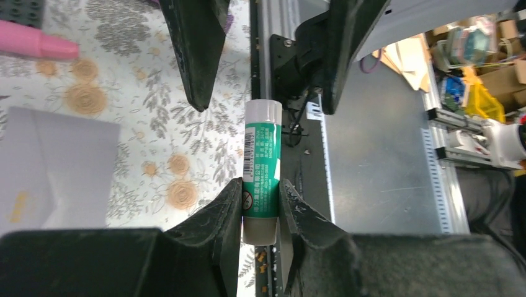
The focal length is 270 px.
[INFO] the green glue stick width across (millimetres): 18
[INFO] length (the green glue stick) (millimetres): 73
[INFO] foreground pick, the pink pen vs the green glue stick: green glue stick
